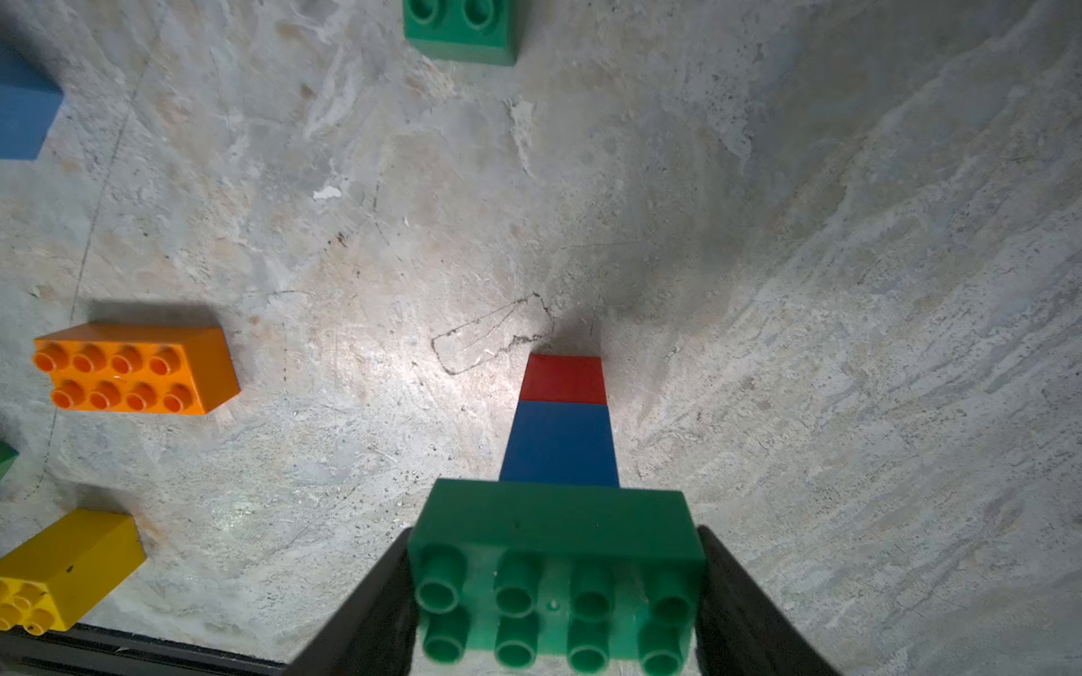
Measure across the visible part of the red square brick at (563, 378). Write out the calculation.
Actual span ≈ 3.2 cm
Edge pixels: (524, 377), (604, 381)
Span in the image = √((604 - 524)² + (381 - 377)²) = 80 px
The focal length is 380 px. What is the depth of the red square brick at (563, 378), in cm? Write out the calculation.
Depth = focal length × actual span / span in the image = 380 × 3.2 / 80 = 15.2 cm
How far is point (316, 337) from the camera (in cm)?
17.1
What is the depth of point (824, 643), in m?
0.22
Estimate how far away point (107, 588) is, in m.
0.20
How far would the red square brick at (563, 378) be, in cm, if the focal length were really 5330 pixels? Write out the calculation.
Depth = focal length × actual span / span in the image = 5330 × 3.2 / 80 = 213.2 cm
